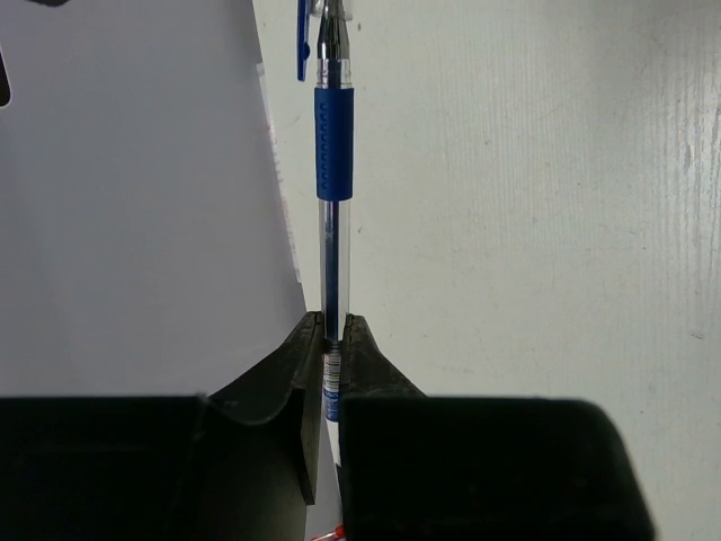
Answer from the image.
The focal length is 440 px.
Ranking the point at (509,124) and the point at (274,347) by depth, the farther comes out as the point at (274,347).
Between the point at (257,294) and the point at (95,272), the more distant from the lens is the point at (257,294).
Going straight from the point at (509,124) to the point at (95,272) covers forty-nine centimetres.
